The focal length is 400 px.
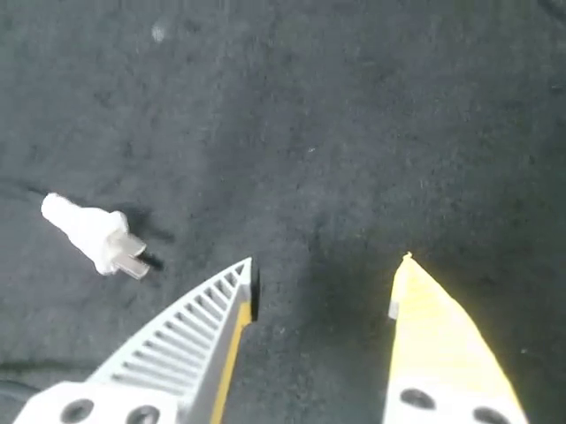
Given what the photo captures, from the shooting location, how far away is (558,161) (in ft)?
0.510

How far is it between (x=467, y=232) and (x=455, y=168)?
0.084ft

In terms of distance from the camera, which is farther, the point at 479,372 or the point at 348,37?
the point at 348,37

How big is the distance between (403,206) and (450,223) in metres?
0.019

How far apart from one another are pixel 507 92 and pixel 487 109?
0.035ft

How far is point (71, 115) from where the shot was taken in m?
0.174

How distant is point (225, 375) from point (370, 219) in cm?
8.6

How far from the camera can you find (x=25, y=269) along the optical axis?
16.9 cm

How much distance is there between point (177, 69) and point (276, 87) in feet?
0.142

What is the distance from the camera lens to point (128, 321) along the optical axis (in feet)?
0.536

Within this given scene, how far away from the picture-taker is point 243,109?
0.167 m

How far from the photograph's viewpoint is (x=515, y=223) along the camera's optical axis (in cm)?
15.4

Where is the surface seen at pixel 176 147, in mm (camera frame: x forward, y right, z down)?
(168, -40, -25)

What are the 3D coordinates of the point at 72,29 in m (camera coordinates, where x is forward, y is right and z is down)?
(0.177, -0.088, -0.078)

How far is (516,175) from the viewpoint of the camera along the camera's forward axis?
156 mm

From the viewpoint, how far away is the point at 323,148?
0.534 feet

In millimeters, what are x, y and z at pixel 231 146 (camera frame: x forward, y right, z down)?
(166, -17, -25)

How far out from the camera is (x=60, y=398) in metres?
0.072

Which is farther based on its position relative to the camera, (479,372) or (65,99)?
(65,99)

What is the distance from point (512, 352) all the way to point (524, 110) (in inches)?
3.66
